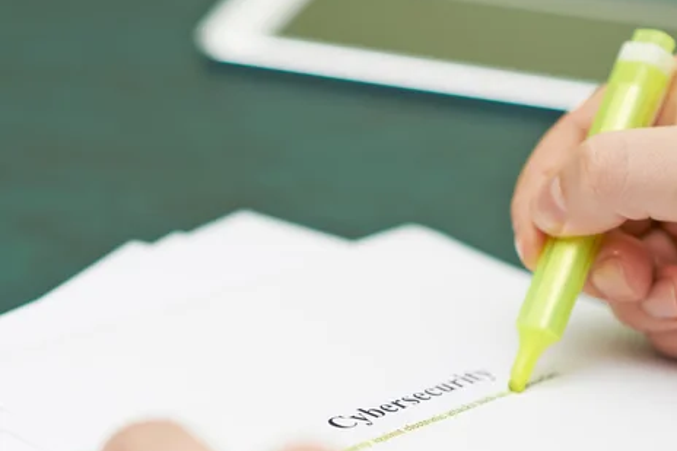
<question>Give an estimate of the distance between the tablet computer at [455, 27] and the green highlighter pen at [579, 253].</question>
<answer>Close to 188 mm.</answer>
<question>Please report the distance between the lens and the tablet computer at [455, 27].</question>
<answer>It's roughly 670 mm from the lens.</answer>
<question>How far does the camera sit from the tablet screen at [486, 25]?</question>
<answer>About 671 mm from the camera.</answer>
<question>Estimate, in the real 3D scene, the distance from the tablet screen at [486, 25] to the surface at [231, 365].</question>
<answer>It comes to 235 mm.</answer>
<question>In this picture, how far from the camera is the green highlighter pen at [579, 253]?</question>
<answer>503 mm.</answer>
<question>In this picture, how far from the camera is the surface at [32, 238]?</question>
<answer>About 558 mm.</answer>
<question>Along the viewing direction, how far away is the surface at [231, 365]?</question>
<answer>Roughly 476 mm from the viewpoint.</answer>
